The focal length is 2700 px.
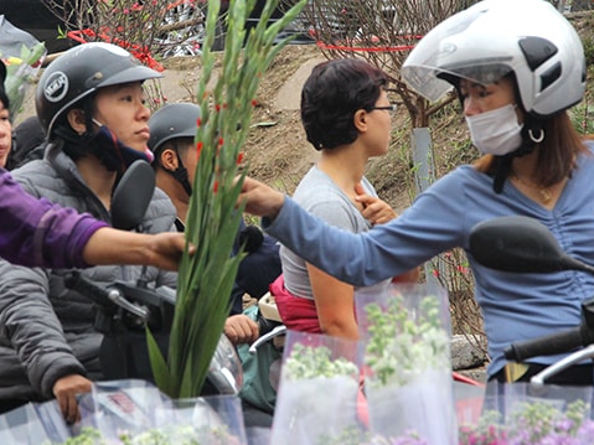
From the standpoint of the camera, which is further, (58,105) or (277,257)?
(277,257)

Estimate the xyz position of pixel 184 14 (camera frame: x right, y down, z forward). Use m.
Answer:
(-0.74, -1.37, 17.72)

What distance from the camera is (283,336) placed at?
8.61 meters

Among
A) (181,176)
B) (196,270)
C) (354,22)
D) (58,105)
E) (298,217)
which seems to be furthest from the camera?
(354,22)

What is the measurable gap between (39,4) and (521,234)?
15850 millimetres

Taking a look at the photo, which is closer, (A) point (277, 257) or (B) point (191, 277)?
(B) point (191, 277)

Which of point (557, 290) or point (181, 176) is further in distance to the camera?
point (181, 176)

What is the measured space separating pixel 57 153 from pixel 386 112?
4.37 ft

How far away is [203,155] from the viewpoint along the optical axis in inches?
216

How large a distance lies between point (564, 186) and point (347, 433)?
2234 millimetres

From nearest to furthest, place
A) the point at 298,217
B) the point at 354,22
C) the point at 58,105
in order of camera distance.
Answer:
the point at 298,217 < the point at 58,105 < the point at 354,22

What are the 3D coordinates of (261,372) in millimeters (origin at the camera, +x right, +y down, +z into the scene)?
(-115, 479, 8621)

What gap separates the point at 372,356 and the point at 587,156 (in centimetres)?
217

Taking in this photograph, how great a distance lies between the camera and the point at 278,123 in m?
20.9

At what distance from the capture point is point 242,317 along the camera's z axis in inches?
360

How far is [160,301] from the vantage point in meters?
6.66

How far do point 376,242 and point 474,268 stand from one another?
262 millimetres

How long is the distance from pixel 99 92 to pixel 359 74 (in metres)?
1.04

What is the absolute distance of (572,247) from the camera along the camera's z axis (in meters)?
6.71

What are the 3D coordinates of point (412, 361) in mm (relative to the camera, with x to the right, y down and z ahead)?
(209, 251, 4890)

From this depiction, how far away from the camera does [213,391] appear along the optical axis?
22.8 feet

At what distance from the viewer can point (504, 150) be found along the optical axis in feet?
22.6

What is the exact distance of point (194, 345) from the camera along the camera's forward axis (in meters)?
5.75
